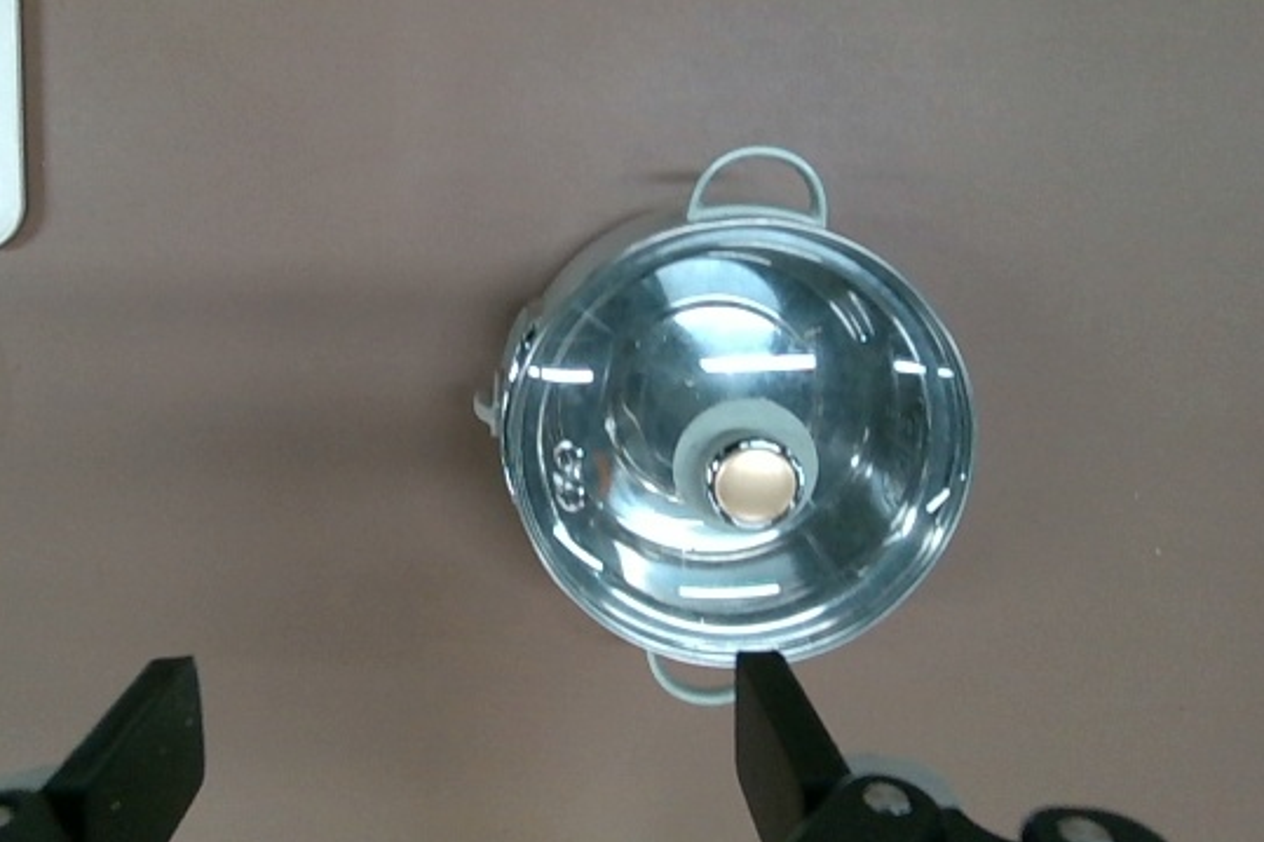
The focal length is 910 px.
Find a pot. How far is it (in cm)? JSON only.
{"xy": [739, 467], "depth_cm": 42.4}
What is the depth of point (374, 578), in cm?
64.0
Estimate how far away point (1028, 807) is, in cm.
63.8
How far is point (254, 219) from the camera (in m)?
0.604
